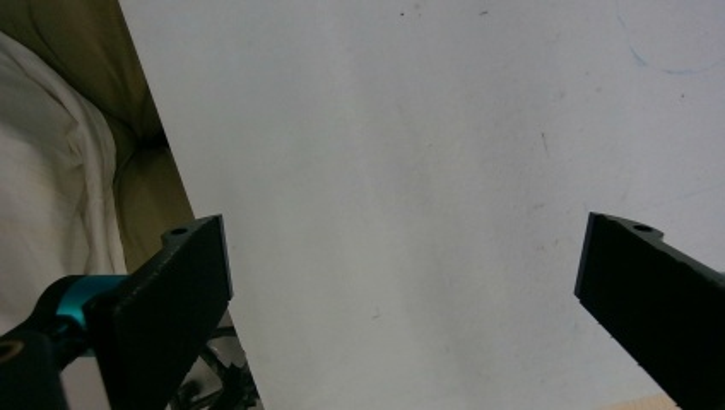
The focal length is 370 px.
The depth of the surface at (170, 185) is 38.5 centimeters.
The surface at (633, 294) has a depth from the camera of 8.0 centimeters.
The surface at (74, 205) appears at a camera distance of 34.7 centimeters.
